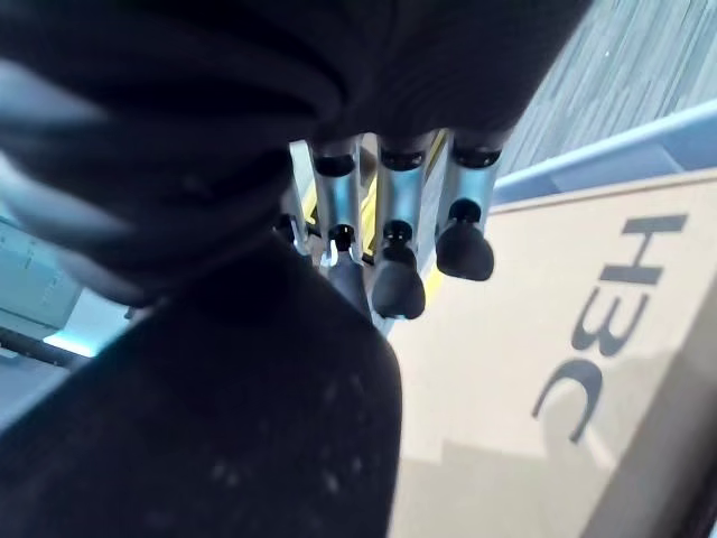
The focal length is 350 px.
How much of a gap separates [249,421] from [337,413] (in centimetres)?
1.6

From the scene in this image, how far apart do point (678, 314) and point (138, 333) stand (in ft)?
0.870

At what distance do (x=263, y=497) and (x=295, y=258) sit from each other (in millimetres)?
44

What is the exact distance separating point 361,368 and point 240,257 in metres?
0.032

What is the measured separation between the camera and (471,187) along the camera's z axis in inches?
4.51

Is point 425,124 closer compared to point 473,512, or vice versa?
point 425,124

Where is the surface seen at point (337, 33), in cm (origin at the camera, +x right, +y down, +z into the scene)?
(-0.1, -3.8, 5.3)

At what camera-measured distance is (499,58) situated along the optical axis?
67 mm

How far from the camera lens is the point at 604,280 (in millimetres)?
249

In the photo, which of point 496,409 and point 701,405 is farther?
point 496,409

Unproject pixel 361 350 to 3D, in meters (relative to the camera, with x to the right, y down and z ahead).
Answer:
(0.004, 0.013, 0.073)

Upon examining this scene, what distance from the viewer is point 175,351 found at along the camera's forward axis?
5.8cm

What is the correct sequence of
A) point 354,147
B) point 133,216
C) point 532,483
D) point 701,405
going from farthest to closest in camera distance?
point 532,483, point 701,405, point 354,147, point 133,216

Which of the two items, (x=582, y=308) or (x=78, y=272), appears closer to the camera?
(x=78, y=272)

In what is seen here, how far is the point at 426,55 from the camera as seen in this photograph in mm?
65

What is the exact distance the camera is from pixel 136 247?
54 mm

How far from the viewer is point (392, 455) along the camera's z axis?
6.9cm

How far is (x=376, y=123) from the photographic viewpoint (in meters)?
0.085

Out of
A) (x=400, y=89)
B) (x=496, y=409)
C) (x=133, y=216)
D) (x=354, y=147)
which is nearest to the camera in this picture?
(x=133, y=216)

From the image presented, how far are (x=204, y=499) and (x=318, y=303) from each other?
3.8 centimetres

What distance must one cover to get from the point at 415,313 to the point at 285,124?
0.073m

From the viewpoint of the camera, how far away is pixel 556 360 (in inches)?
10.06

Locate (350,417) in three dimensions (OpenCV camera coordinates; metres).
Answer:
(0.002, 0.024, 0.066)
